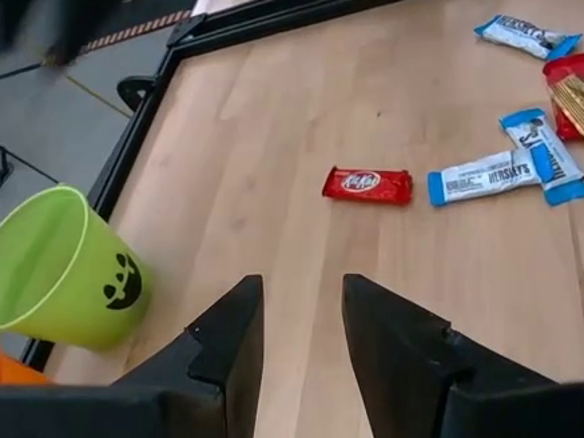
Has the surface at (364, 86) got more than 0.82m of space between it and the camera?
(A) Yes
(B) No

(B)

